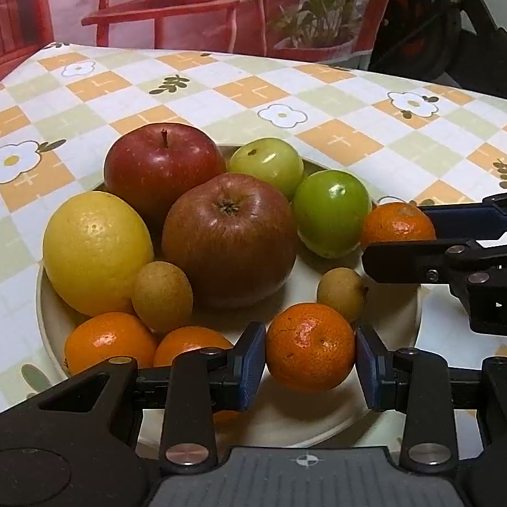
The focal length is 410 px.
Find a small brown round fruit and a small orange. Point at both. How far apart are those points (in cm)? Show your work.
Small brown round fruit: pixel (342, 289), depth ≈ 18.6 cm
Small orange: pixel (309, 344), depth ≈ 14.1 cm
Difference across the image ≈ 2.0 cm
Depth difference = 18.6 - 14.1 = 4.5 cm
Straight-line distance = √(difference across the image² + depth difference²) = √(2.0² + 4.5²) = 4.9 cm
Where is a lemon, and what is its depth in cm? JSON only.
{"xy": [97, 242], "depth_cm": 16.1}
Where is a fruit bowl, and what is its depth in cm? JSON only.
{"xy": [284, 418], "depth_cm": 16.5}
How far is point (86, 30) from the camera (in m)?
0.616
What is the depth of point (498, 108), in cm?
46.8
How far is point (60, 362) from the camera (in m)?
0.145
